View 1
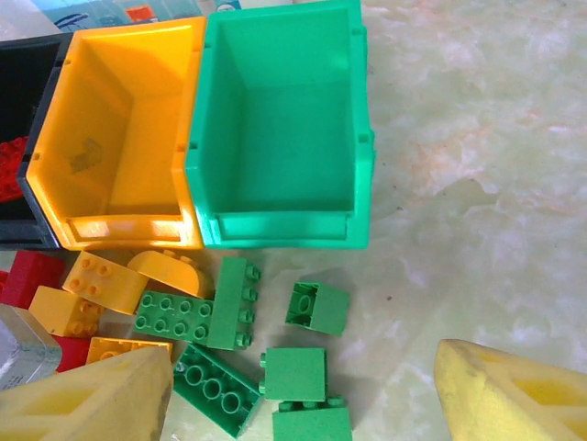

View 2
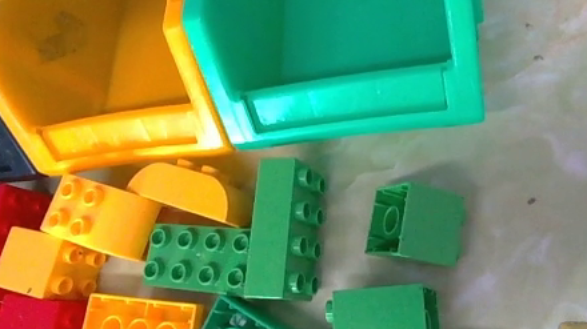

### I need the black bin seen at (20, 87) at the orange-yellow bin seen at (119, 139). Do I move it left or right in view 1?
right

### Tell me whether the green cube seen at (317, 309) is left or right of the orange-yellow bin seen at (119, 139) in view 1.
right

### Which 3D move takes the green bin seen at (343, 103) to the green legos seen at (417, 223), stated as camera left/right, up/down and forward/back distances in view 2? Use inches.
right 1, then down 2, then back 1

